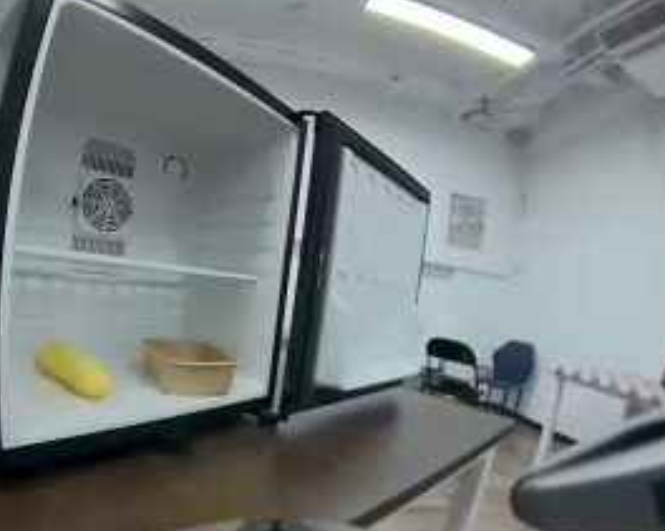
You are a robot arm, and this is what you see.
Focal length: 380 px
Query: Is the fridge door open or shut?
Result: The fridge door is open.
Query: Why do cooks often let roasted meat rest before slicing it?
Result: Resting helps the meat hold on to its juices when it is cut.
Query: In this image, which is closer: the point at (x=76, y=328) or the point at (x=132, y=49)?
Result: It looks like the point at (x=132, y=49) is nearer.
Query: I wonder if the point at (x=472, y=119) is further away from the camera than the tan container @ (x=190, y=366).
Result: yes
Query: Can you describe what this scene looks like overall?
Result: A small fridge with a black frame and a white interior sits on a brown table, with a yellow object and a tan container on its bottom. Behind it is a white-walled room with a couple of dark chairs and a bright ceiling light. Part of another table with a checkered or striped edge shows on the right.
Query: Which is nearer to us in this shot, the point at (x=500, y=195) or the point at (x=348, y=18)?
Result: Going with the point at (x=348, y=18).
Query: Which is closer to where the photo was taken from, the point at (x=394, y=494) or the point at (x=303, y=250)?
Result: Pretty sure it's the point at (x=394, y=494).
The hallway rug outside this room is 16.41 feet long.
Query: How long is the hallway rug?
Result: 16.41 feet
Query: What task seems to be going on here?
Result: A robot or gripper seems to be putting items into the fridge or taking them out.
